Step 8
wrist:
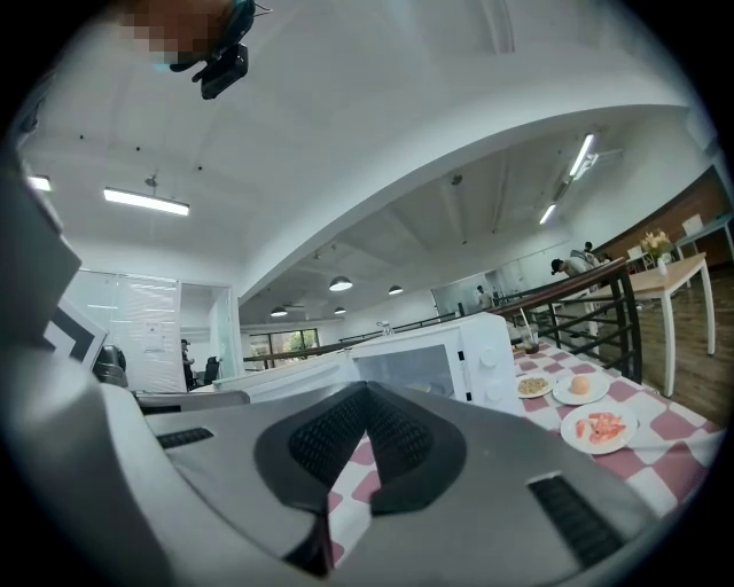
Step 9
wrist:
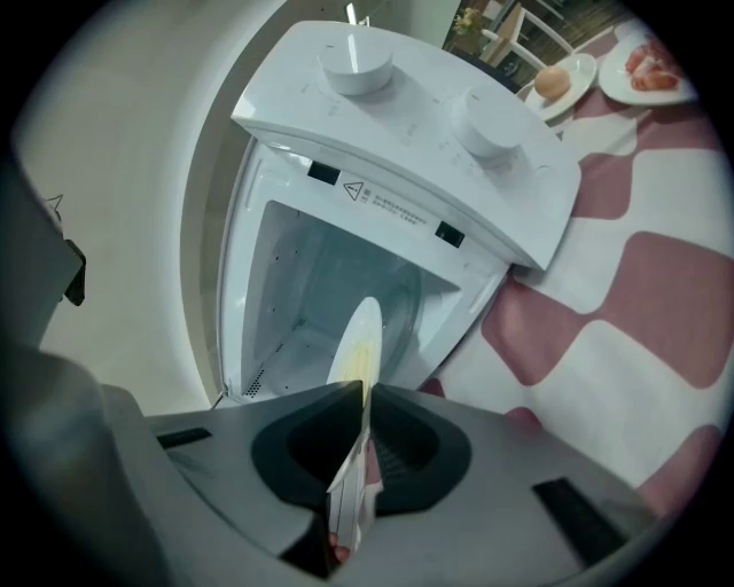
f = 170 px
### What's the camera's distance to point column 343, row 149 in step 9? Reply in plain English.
Somewhere near 0.08 m.

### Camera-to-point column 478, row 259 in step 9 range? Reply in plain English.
It's 0.12 m away.

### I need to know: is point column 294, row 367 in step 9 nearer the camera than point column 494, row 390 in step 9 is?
no

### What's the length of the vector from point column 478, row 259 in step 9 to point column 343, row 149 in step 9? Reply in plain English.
Around 0.12 m.

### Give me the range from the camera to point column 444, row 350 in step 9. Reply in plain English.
Around 0.15 m.

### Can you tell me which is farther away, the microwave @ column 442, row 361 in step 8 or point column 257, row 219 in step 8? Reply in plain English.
I'd go with point column 257, row 219 in step 8.

